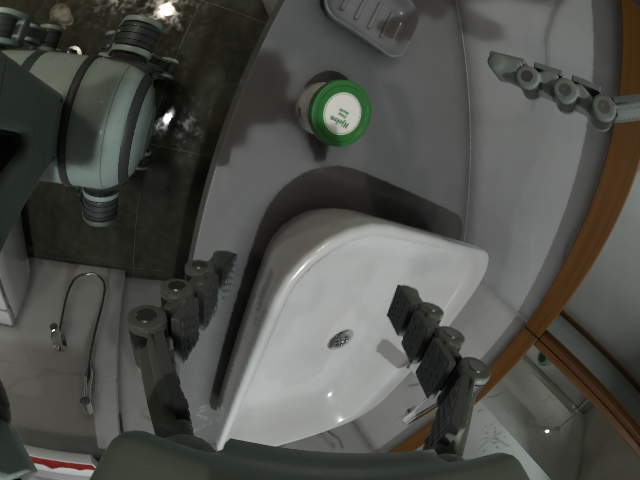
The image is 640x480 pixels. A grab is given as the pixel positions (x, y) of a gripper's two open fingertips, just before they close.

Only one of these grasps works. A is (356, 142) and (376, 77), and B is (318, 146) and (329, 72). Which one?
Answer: B

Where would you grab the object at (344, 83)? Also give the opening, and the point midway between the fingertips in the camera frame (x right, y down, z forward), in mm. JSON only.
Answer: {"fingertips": [[317, 148], [337, 71]], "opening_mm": 90, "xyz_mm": [8, -140, 264]}

